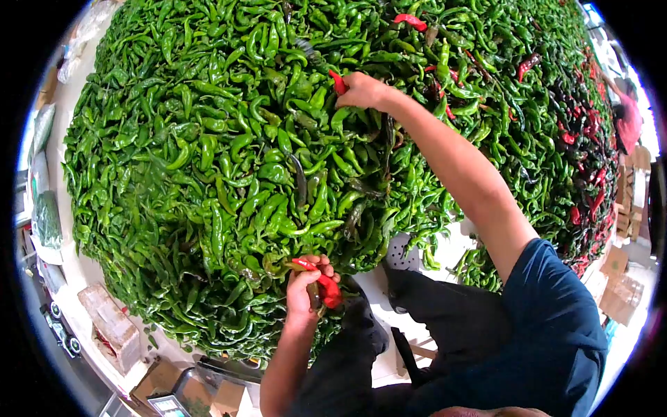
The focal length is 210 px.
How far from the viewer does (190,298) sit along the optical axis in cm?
33.2

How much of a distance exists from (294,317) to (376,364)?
0.534m

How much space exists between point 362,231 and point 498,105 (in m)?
0.490

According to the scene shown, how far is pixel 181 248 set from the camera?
351mm

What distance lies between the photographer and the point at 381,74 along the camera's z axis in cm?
40.5

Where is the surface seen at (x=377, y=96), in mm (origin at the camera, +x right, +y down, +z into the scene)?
(64, -194, 322)

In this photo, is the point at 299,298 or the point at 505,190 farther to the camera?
the point at 299,298

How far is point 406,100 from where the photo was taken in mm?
304

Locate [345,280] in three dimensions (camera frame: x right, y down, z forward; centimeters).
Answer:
(1.7, 20.9, 61.2)

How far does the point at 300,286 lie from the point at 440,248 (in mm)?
453

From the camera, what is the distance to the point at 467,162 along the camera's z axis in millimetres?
267

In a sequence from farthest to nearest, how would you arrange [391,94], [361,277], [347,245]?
[361,277]
[347,245]
[391,94]

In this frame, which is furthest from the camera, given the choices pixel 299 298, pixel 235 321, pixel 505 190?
pixel 235 321

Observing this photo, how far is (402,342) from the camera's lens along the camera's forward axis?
17.72 inches

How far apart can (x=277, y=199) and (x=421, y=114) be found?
314mm

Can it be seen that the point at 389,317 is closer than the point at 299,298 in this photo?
No

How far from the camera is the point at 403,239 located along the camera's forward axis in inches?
22.12

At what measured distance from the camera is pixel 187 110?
0.359m

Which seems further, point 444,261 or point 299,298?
point 444,261

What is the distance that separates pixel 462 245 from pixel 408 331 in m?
0.356

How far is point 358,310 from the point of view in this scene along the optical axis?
0.553 meters

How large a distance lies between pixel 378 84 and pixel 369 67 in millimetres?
134

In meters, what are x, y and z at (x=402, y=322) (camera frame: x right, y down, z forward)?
(0.217, 0.384, 0.640)
